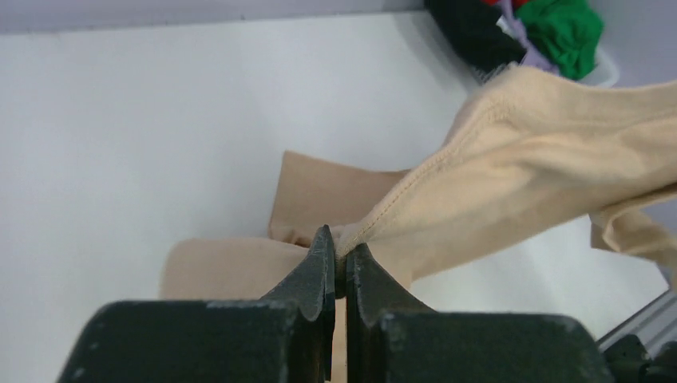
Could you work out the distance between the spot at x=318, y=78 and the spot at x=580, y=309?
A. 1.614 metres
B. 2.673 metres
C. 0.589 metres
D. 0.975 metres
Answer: C
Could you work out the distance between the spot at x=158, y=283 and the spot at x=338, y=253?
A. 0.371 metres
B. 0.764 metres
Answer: A
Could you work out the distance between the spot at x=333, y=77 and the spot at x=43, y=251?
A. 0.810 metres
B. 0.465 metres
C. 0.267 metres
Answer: B
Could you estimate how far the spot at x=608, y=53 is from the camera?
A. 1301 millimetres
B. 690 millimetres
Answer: B
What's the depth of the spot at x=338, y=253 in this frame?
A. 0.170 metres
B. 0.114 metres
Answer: B
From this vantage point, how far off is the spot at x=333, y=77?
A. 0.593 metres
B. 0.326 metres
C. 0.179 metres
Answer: A
